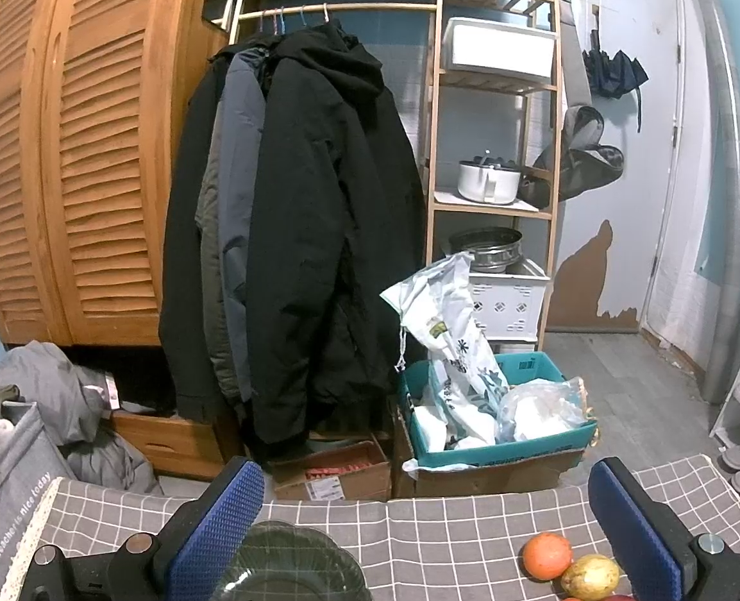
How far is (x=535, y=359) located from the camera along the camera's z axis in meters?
0.870

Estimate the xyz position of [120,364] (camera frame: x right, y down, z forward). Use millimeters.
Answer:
(-741, 162, 982)

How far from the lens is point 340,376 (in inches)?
30.61

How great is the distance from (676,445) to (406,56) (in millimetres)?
1533

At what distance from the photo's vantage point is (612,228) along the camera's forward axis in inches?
62.78

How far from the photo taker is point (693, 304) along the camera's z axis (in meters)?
1.422

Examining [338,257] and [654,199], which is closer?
[338,257]

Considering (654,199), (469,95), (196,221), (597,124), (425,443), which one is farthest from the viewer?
(654,199)

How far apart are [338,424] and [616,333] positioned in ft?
5.228

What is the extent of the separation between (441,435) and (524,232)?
740mm

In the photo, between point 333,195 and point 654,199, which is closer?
point 333,195

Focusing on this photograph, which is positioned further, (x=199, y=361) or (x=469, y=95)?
(x=469, y=95)

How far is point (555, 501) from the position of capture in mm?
456

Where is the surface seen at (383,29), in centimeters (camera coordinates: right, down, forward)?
(0.9, -79.0, 94.6)

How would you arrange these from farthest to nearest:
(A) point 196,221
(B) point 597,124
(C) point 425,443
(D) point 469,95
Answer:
1. (D) point 469,95
2. (B) point 597,124
3. (C) point 425,443
4. (A) point 196,221

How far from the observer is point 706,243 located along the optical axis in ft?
4.339

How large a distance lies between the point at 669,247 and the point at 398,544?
192.8 centimetres

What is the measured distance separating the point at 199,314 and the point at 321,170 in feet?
1.088

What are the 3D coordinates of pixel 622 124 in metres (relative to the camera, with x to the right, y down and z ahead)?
(1.101, -0.851, 1.396)

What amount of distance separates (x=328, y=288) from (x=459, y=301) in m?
0.263

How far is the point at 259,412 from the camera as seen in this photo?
2.213 feet

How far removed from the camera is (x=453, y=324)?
2.468 ft

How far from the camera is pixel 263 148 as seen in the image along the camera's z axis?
60.3 cm
